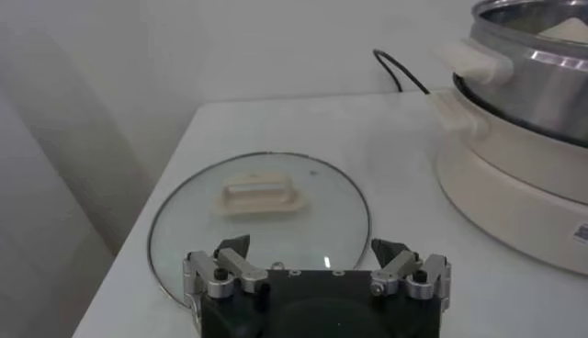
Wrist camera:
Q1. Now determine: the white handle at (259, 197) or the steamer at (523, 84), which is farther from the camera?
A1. Probably the white handle.

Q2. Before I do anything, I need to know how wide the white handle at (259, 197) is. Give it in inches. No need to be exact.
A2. 2in, roughly.

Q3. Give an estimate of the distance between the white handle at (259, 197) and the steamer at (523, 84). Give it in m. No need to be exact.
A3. My estimate is 0.29m.

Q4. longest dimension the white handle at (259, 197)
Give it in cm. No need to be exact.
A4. Around 10cm, longest side.

